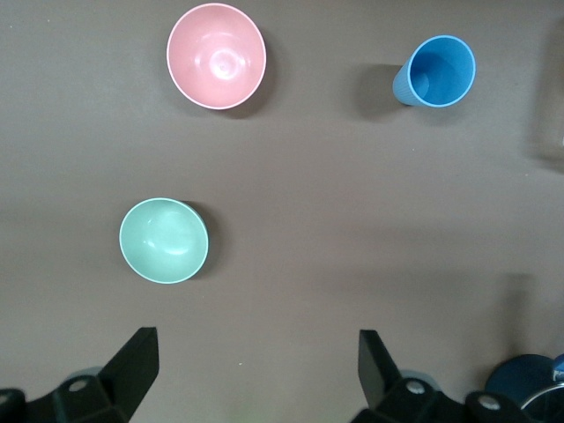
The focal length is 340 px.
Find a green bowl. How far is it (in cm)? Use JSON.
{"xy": [163, 233], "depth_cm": 56.5}
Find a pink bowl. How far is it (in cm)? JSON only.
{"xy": [216, 52], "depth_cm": 50.0}
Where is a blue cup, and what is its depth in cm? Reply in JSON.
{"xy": [435, 78], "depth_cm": 49.3}
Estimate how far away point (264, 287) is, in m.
0.584
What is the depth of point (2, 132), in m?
0.539
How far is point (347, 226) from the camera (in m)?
0.561
